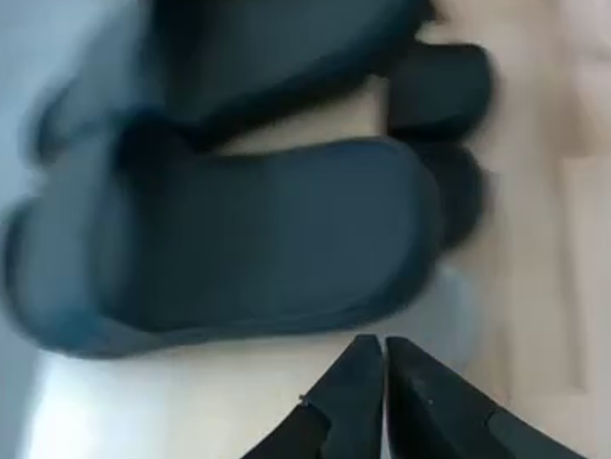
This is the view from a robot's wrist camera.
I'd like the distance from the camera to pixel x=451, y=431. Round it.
About 6 cm.
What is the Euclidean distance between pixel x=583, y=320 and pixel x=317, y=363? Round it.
About 17 cm.
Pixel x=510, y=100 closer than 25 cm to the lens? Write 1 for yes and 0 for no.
0
